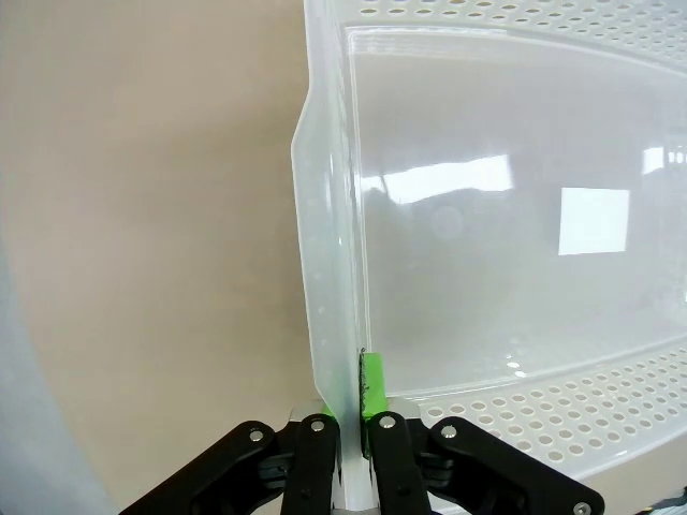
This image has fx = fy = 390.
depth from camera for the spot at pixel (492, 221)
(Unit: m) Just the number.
0.192
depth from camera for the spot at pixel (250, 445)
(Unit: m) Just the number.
0.092
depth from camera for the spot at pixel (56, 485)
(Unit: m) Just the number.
0.268
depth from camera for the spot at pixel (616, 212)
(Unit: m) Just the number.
0.191
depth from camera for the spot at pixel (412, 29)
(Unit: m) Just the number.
0.165
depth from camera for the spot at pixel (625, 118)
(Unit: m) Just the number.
0.175
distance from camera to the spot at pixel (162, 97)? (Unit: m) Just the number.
0.177
